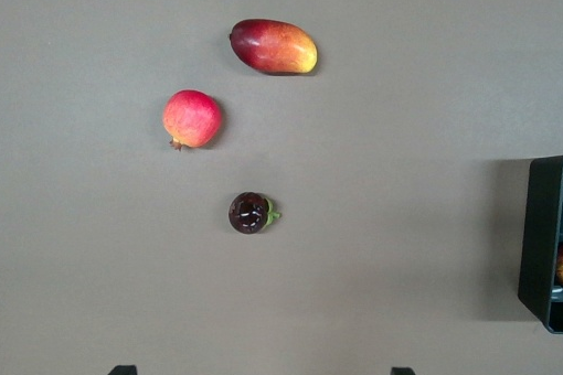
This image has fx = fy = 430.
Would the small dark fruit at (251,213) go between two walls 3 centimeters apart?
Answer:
No.
